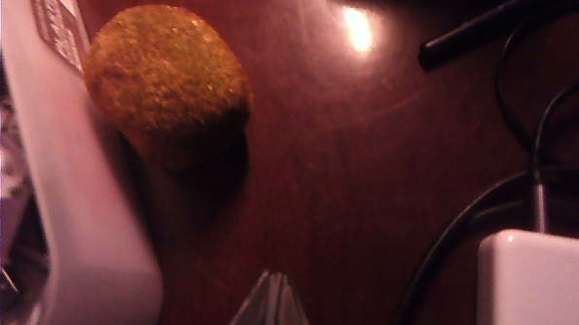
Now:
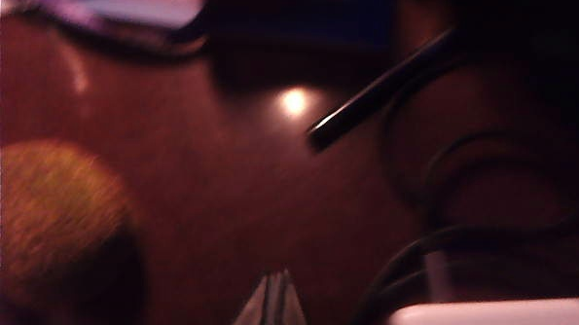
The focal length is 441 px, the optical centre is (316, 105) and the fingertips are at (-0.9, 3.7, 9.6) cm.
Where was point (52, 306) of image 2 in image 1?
[166, 164]
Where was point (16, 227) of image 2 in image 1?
[149, 78]
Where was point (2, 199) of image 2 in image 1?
[137, 52]
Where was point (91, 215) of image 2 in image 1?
[219, 83]
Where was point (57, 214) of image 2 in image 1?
[188, 75]
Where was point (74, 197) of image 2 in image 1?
[204, 62]
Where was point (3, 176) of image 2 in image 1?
[137, 31]
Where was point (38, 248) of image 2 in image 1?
[169, 103]
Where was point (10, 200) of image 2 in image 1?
[145, 54]
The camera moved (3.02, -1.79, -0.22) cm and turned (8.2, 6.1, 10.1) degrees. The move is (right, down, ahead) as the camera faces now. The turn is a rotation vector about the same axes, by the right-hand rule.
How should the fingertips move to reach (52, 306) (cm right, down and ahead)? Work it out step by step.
In image 1: (166, 164)
Lens distortion: small
Without the rotation = (166, 164) rotated by (-8.2, -6.1, -10.1) degrees = (125, 266)
Disparity in x = 125 - 52 = 73 px
Pixels from centre = 125 - 316 = -191 px
Depth = (focal length * move right - pixels from centre * move ahead) / disparity = (441 * 3.02 - (-191) * (-0.22)) / 73 = (1331.82 - 42.02) / 73 = 1289.8 / 73 = 17.7 cm
Right of the camera = (x - centre x) * depth / focal length = (52 - 316) * 17.7 / 441 = -10.6 cm
Down from the camera = (y - centre y) * depth / focal length = (306 - 105) * 17.7 / 441 = 8.1 cm
Offset = (right, down, depth) - fingertips = (-10.6, 8.1, 17.7) - (-0.9, 3.7, 9.6) = (-9.7, 4.4, 8.1) cm
If I closed now, would that point be between the fingertips? no
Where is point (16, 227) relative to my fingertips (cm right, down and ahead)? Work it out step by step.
In image 1: (149, 78)
Lens distortion: small
Without the rotation = (149, 78) rotated by (-8.2, -6.1, -10.1) degrees = (95, 177)
Disparity in x = 95 - 16 = 79 px
Pixels from centre = 95 - 316 = -221 px
Depth = (focal length * move right - pixels from centre * move ahead) / disparity = (441 * 3.02 - (-221) * (-0.22)) / 79 = (1331.82 - 48.62) / 79 = 1283.2 / 79 = 16.2 cm
Right of the camera = (x - centre x) * depth / focal length = (16 - 316) * 16.2 / 441 = -11.0 cm
Down from the camera = (y - centre y) * depth / focal length = (227 - 105) * 16.2 / 441 = 4.5 cm
Offset = (right, down, depth) - fingertips = (-11.0, 4.5, 16.2) - (-0.9, 3.7, 9.6) = (-10.1, 0.8, 6.6) cm
If I closed now, would that point be between the fingertips? no
